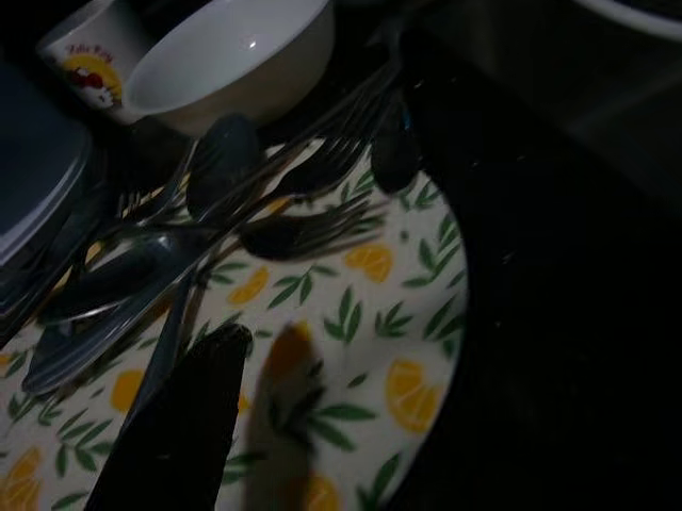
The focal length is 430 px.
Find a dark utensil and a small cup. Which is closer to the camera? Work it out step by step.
Dark utensil: at (166, 460), depth ≈ 6.4 cm
Small cup: at (98, 45), depth ≈ 31.5 cm
Compare the depths: 6.4 < 31.5
Closer to the camera: dark utensil
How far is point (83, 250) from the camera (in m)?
0.203
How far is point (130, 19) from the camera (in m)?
0.326
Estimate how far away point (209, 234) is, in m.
0.159
